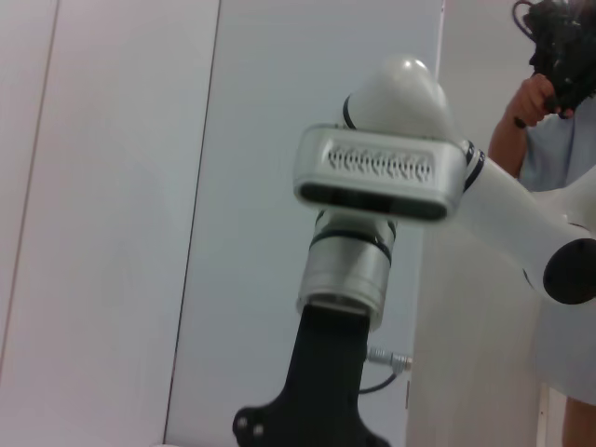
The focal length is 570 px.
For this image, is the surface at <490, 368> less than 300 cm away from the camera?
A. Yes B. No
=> A
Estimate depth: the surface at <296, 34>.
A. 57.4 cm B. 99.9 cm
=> B
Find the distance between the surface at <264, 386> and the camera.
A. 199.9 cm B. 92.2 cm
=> B
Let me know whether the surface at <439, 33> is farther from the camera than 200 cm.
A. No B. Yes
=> A
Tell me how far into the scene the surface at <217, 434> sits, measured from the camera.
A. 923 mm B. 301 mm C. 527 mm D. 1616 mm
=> A
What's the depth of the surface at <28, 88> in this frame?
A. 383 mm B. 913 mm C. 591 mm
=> C
